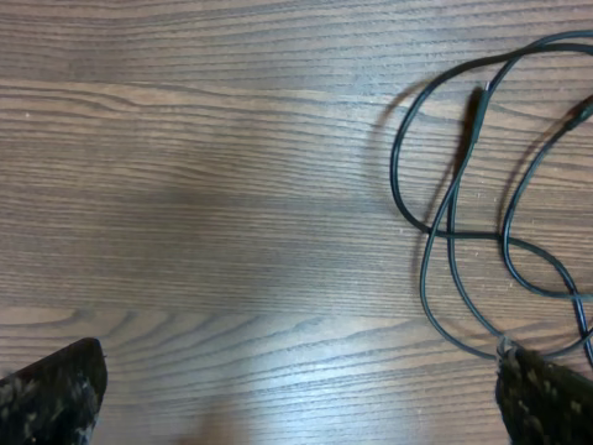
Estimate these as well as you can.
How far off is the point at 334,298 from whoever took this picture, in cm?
It's about 30.7 cm away.
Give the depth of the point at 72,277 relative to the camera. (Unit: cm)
I'd say 30.1 cm.
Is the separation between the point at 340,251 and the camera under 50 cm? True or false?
true
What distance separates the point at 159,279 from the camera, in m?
Maybe 0.302 m.
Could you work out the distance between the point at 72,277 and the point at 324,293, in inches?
That's roughly 7.4 in.
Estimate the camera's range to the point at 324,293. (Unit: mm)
About 306 mm.
